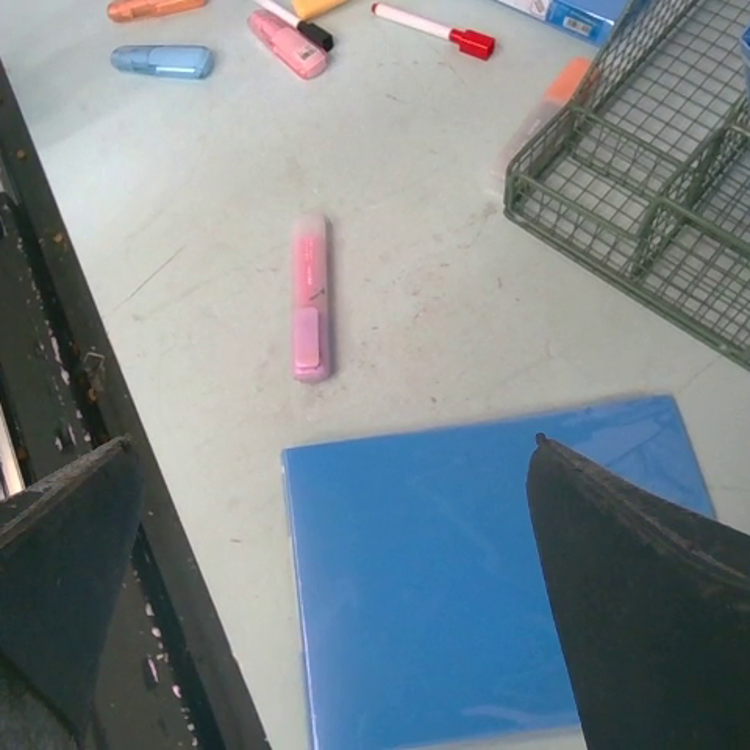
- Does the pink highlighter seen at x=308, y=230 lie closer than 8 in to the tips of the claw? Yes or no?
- No
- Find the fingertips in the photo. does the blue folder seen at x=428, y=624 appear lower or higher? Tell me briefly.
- The blue folder seen at x=428, y=624 is lower in the photo.
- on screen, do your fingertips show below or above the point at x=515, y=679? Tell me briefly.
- In the shot, the fingertips are above the point at x=515, y=679.
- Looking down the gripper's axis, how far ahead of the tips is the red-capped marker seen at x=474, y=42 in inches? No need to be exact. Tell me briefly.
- 17 in in the pointing direction.
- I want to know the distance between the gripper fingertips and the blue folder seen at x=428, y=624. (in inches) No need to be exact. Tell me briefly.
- I'd put it at 9 in.
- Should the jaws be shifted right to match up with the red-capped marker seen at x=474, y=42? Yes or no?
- Yes
